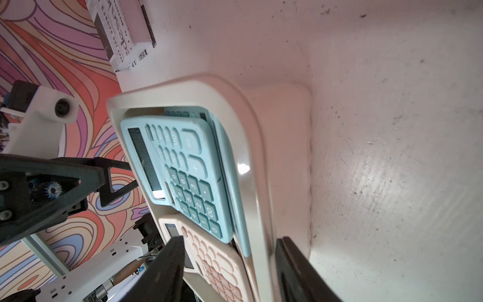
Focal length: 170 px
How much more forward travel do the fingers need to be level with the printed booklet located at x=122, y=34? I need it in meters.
0.317 m
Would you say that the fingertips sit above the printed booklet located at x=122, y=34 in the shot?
no
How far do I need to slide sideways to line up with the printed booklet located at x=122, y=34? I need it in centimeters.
left by 21.5 cm
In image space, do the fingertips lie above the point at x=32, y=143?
no
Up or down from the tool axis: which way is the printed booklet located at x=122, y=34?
up
